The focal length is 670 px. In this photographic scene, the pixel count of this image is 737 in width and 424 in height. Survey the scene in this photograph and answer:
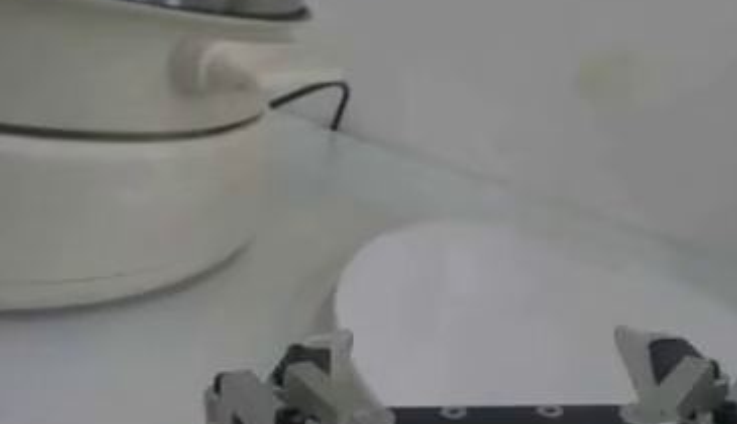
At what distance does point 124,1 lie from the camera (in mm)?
266

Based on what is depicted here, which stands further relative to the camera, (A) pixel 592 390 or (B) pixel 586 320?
(B) pixel 586 320

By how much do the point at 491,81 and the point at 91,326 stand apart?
463 millimetres

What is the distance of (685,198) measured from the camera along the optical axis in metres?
0.647

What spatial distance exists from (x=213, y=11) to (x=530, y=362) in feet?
0.813

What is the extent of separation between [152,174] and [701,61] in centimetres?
53.2

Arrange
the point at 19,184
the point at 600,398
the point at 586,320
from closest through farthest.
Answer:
the point at 19,184 < the point at 600,398 < the point at 586,320

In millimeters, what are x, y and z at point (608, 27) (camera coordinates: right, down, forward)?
(237, -182, 627)

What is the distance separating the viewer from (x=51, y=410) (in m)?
0.275

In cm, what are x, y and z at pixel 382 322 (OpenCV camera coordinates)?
(0.8, 5.8, 35.5)

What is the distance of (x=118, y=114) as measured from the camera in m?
0.294

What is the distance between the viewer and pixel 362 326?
1.098 ft

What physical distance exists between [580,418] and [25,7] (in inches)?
9.36

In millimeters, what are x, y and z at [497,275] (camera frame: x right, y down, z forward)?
(90, 44, 456)

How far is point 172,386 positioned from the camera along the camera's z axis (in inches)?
11.88

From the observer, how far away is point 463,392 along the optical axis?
0.333 meters

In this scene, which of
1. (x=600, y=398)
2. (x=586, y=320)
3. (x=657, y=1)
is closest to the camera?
(x=600, y=398)

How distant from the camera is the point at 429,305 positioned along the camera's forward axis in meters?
0.400

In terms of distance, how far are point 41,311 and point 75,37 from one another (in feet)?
0.442

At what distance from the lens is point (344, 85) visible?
709mm

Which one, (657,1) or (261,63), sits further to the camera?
(657,1)

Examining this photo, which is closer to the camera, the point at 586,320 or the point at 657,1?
the point at 586,320
